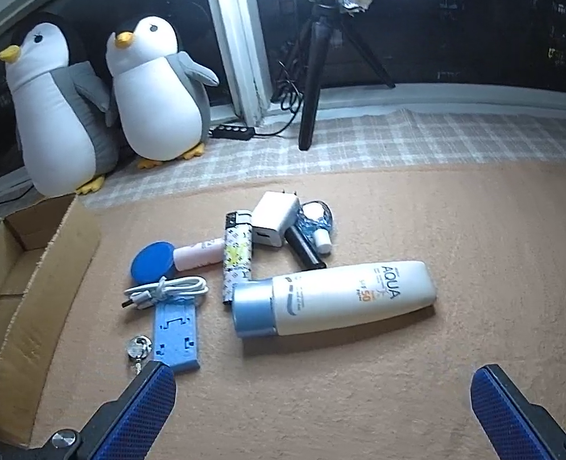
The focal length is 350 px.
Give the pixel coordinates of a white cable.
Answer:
(166, 292)

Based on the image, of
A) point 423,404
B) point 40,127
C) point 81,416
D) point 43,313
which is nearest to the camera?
point 423,404

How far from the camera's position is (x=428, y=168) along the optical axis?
36.5cm

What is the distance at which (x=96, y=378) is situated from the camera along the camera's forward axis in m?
0.247

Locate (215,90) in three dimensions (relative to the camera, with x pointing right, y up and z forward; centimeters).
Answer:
(-11.5, 23.0, 54.2)

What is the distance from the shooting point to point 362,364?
8.68 inches

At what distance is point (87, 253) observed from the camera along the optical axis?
351mm

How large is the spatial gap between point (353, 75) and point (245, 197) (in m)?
0.287

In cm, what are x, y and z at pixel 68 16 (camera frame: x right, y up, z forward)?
(-36.7, 36.3, 42.7)

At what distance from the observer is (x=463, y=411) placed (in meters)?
0.179

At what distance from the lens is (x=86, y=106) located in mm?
444

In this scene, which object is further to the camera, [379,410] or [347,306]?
[347,306]

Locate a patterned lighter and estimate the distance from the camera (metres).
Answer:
(238, 258), 0.288 metres

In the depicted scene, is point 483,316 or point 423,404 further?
point 483,316

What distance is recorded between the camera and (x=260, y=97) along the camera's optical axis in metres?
0.507

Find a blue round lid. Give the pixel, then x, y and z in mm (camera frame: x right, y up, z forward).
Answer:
(153,261), at (-123, -28, 316)

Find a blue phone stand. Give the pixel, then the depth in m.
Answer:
[175,332], 0.261 m

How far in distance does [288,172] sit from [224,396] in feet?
0.868

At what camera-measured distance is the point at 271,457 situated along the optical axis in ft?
0.606

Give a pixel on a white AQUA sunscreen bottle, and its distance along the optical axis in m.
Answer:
(348,298), 0.233 m

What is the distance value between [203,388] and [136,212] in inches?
10.09

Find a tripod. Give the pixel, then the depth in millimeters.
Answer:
(314,56), 389 millimeters

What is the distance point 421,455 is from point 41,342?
0.321 metres
